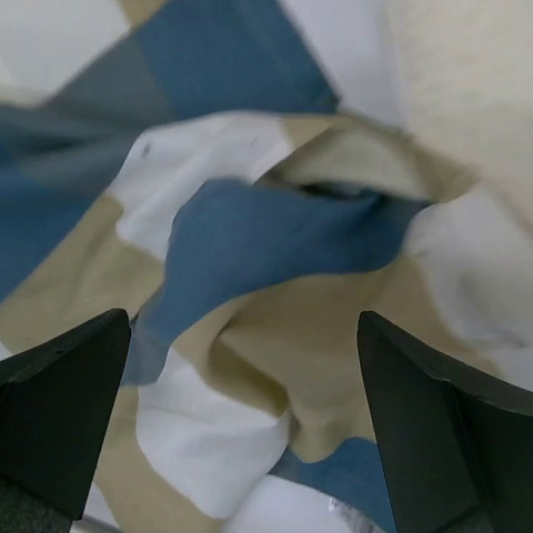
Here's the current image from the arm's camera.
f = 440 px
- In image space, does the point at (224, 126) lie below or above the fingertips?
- above
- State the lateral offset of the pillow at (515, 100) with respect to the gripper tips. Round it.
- 12 cm right
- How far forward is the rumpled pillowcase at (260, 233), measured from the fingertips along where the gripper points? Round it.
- ~9 cm
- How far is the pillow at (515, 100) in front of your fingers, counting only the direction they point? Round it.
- ~10 cm
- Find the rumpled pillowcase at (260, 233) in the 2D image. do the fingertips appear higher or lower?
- lower
